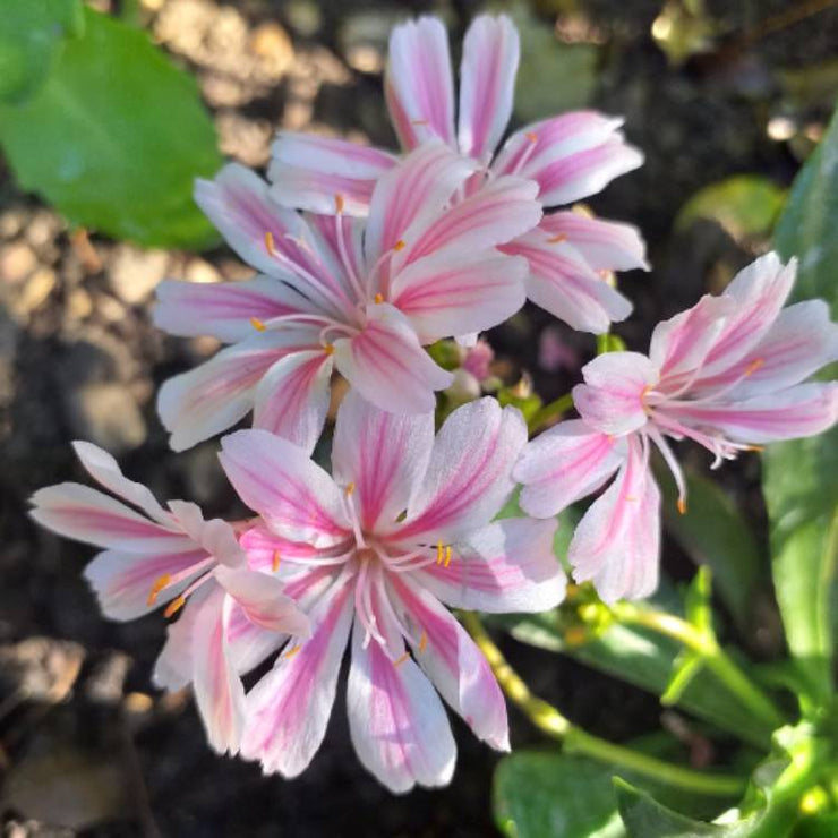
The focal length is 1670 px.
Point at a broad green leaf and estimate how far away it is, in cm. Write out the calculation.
Pixel: (716, 540)
Endpoints: (660, 469), (749, 625)
Apparent size = √((749 − 660)² + (625 − 469)²) = 180 px
Actual size ≈ 2.1 cm
Depth = focal length × actual size / apparent size = 1670 × 2.1 / 180 = 19.5 cm
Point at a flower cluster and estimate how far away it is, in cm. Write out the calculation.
Pixel: (388, 458)
Endpoints: (196, 695), (632, 152)
Apparent size = √((632 − 196)² + (695 − 152)²) = 696 px
Actual size ≈ 5.8 cm
Depth = focal length × actual size / apparent size = 1670 × 5.8 / 696 = 13.9 cm
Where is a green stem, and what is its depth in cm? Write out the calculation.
Pixel: (589, 741)
Endpoints: (460, 616), (734, 795)
Apparent size = √((734 − 460)² + (795 − 616)²) = 327 px
Actual size ≈ 3.2 cm
Depth = focal length × actual size / apparent size = 1670 × 3.2 / 327 = 16.3 cm
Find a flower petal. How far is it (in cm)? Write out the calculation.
Pixel: (300, 691)
Endpoints: (264, 770), (348, 582)
Apparent size = √((348 − 264)² + (770 − 582)²) = 206 px
Actual size ≈ 1.7 cm
Depth = focal length × actual size / apparent size = 1670 × 1.7 / 206 = 13.8 cm
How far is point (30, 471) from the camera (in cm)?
20.5
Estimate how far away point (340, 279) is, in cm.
15.2
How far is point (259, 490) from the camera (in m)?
0.133
